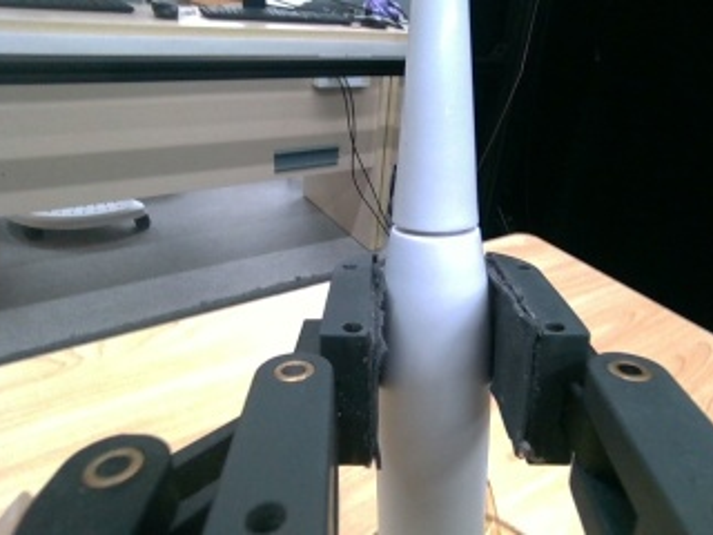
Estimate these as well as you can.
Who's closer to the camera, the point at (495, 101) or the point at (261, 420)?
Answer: The point at (261, 420).
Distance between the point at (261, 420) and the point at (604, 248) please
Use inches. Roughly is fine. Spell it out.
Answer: Fifty-two inches.
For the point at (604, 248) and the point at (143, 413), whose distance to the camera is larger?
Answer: The point at (604, 248).
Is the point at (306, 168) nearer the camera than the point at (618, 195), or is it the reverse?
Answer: The point at (618, 195).
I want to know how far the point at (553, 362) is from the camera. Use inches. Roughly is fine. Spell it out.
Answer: Three inches.
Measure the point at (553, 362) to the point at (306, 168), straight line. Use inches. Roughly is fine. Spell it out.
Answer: Fifty-seven inches.
